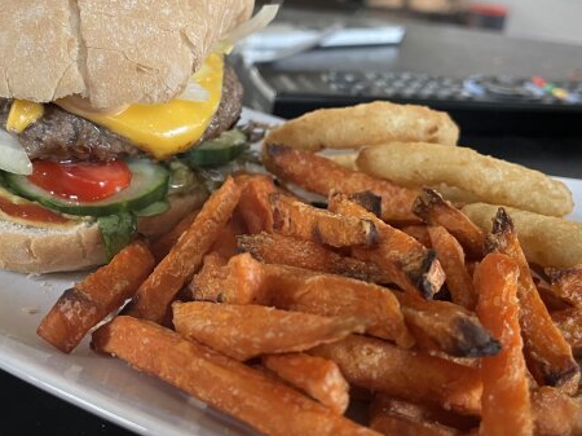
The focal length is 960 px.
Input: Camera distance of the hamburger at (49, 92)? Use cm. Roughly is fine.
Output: 28
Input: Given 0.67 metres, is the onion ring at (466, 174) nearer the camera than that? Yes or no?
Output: yes
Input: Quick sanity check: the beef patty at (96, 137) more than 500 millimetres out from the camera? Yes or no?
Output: no
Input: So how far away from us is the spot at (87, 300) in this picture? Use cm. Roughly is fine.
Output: 25
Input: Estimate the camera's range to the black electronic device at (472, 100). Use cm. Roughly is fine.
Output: 43
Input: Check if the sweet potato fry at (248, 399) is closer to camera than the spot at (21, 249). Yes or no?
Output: yes
